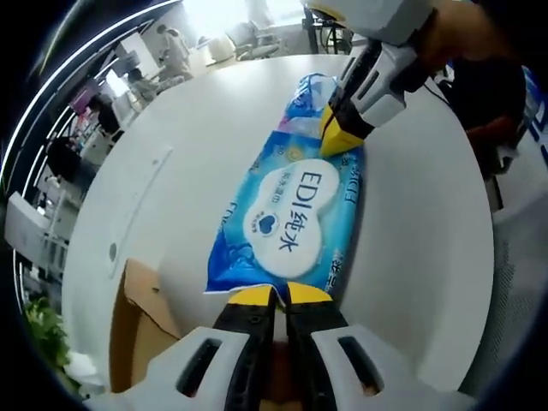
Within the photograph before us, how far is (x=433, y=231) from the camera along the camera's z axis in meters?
0.138

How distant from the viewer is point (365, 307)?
128mm

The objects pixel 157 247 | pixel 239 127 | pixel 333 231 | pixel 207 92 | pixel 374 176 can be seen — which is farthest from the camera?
pixel 207 92

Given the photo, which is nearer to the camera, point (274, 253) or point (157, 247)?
point (274, 253)

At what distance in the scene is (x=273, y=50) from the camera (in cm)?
168.8

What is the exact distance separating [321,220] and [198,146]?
10.20 inches

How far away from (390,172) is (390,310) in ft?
0.490

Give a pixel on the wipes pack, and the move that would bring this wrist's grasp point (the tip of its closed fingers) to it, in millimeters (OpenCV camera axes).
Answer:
(287,218), offset (8, -38, 26)

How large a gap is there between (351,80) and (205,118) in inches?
12.62

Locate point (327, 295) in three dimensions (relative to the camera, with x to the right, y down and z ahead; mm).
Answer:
(26, 51, 89)

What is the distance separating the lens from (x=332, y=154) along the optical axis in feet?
0.537

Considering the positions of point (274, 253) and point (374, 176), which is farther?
point (374, 176)

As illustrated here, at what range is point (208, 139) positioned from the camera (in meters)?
0.290

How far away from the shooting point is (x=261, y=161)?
18.6 centimetres

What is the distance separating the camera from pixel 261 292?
3.78 inches

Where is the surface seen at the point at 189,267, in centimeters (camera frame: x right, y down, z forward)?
(-10.7, 7.5, 18.5)

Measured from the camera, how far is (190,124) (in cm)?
34.4
